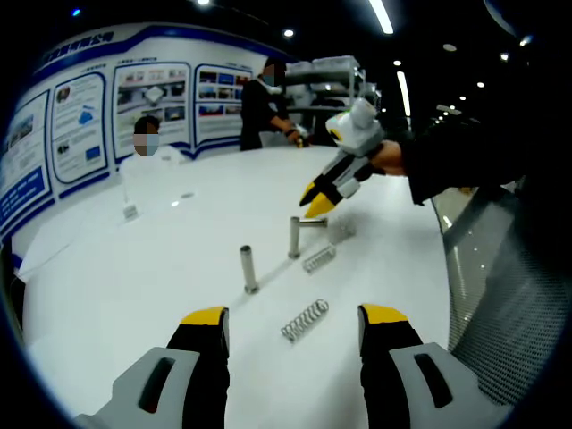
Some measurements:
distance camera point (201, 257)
244 mm.
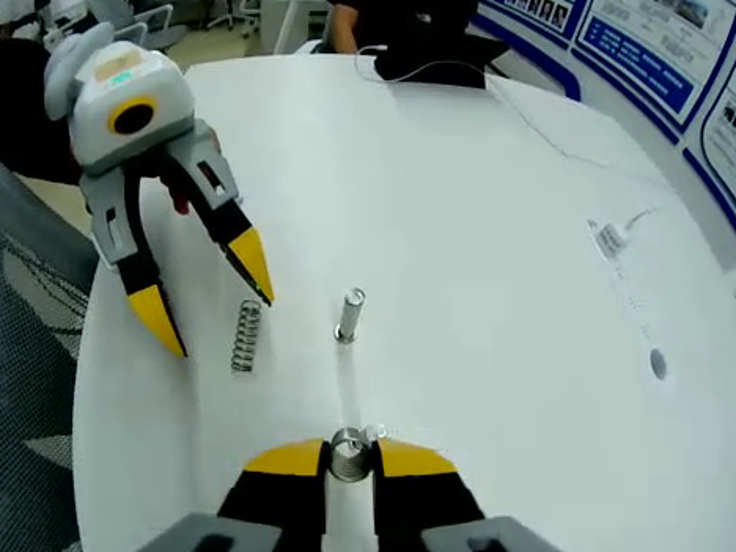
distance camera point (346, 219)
308 mm.
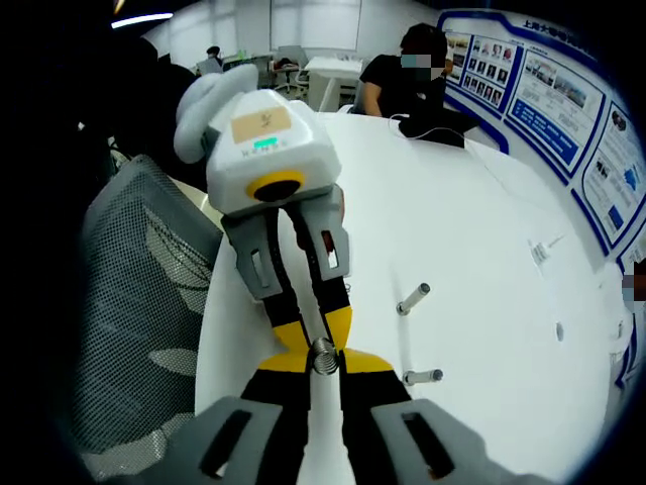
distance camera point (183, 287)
217 mm.
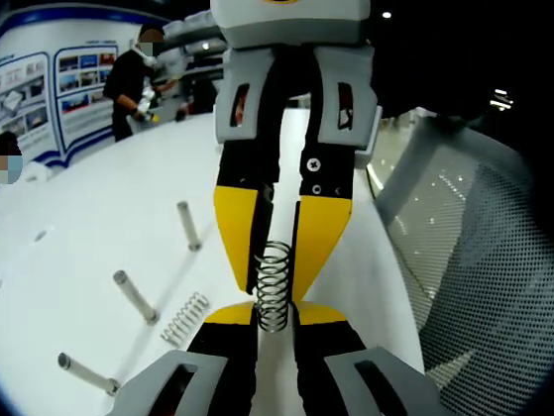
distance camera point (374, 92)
77 mm.
